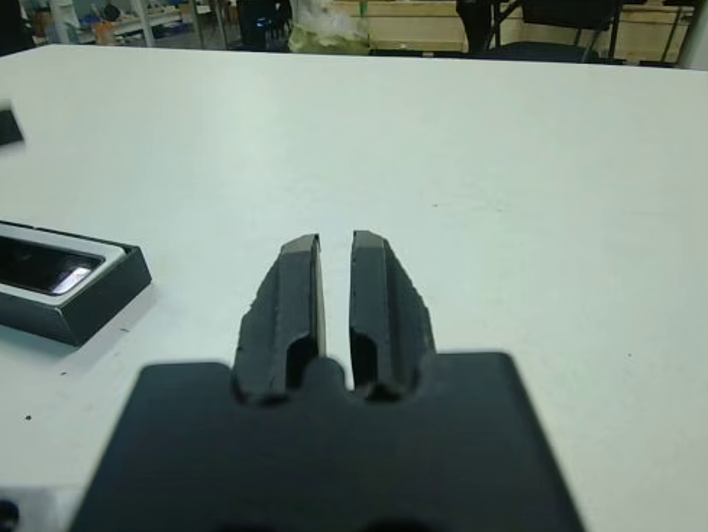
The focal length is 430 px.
Is the box at column 76, row 312 nearer than 0.39 meters to the camera or not? True or false?
true
From the camera, how far is the point at column 617, row 484? Measure in meters.
approximately 0.133 meters
What depth would a depth sensor at the camera report for the point at column 510, row 71? Measure in meters.
approximately 0.526 meters
Estimate how far the point at column 617, row 484 lies from the box at column 76, row 312 in the physical scene. Measure in meters.
approximately 0.207 meters
Which is the more distant of the point at column 691, row 395 and the point at column 604, row 45?
the point at column 604, row 45
